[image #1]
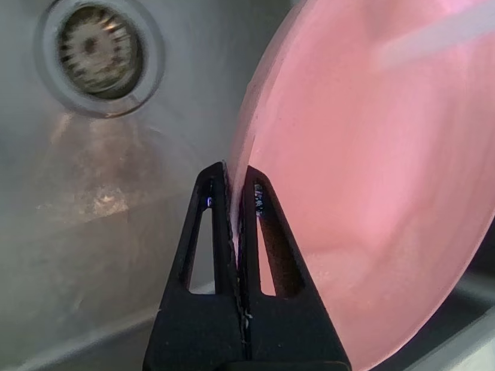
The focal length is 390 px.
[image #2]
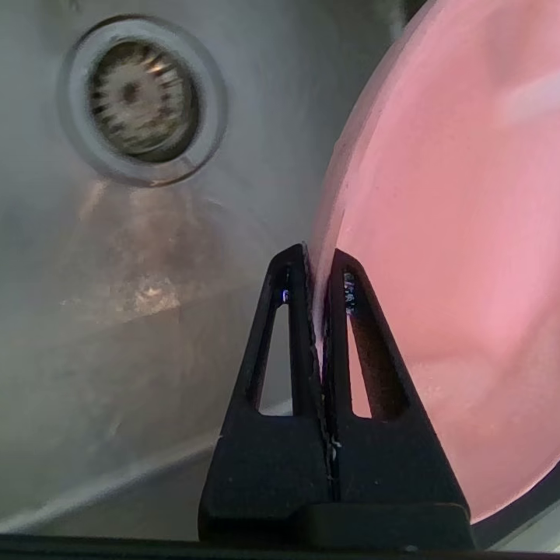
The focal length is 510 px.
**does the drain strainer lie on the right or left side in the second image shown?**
left

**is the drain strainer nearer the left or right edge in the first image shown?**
left

